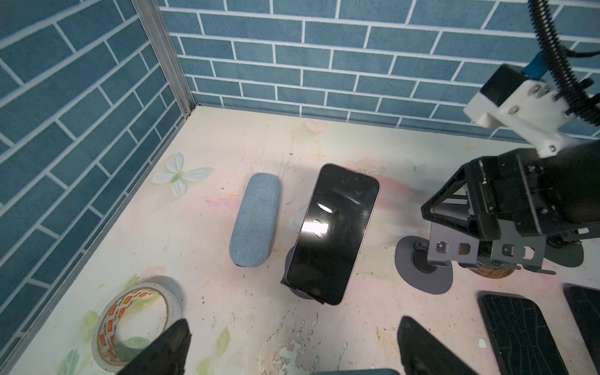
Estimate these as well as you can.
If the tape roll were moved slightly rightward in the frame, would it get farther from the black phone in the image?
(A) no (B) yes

(A)

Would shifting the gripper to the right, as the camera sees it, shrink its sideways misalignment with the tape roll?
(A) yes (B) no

(B)

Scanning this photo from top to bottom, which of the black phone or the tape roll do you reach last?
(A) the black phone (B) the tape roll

(B)

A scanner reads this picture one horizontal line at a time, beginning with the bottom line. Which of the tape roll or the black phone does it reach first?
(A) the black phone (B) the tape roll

(B)

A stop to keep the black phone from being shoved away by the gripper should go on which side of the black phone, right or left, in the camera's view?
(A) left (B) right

(B)

